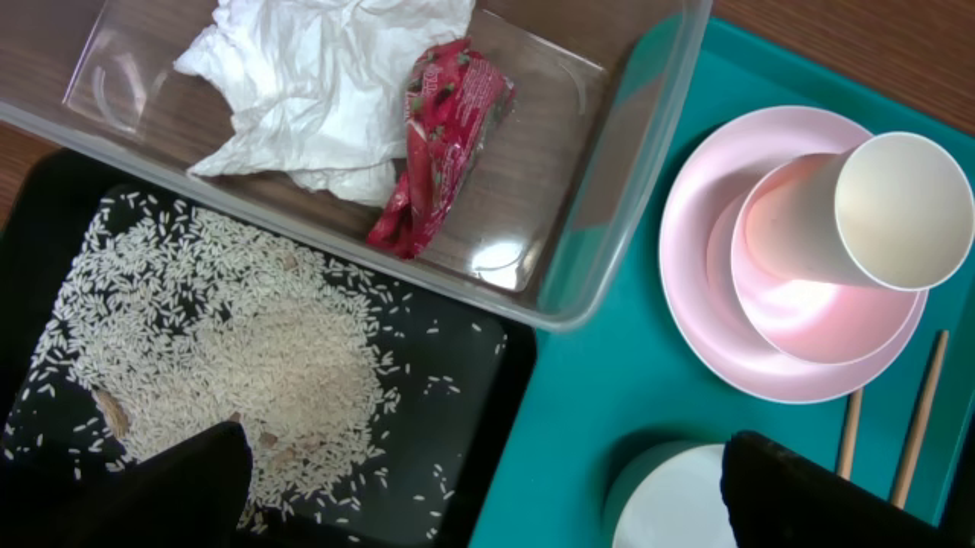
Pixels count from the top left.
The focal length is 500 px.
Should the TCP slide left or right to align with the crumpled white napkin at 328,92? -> I'm going with left.
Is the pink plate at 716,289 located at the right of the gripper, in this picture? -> yes
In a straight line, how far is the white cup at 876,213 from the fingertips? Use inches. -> I'd put it at 10.8 inches.
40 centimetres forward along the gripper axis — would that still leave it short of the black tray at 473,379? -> no
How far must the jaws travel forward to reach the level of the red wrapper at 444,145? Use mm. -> 180 millimetres in the pointing direction.
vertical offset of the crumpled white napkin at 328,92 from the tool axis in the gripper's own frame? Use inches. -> Move the gripper 1.8 inches up.
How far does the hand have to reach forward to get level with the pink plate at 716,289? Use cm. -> Roughly 20.5 centimetres ahead of the tips.
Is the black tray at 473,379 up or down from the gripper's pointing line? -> The gripper should go down.
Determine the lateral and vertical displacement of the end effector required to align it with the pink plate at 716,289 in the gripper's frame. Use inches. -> It's 5.7 inches right and 2.9 inches down.
